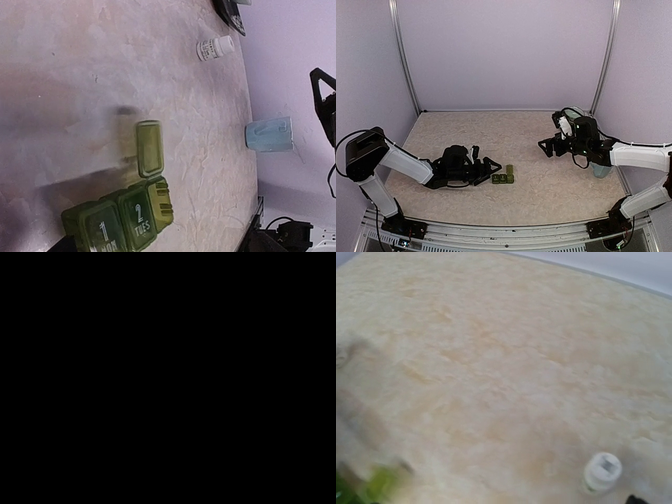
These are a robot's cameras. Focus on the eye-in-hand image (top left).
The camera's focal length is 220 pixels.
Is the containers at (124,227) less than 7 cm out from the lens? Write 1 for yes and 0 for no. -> 0
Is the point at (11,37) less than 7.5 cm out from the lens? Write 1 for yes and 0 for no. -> 0
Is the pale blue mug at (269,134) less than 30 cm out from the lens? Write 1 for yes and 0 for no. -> 0
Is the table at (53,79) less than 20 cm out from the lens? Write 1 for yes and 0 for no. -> 1
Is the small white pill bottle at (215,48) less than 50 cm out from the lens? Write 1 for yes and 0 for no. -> 1
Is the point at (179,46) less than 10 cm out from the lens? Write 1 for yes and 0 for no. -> 0
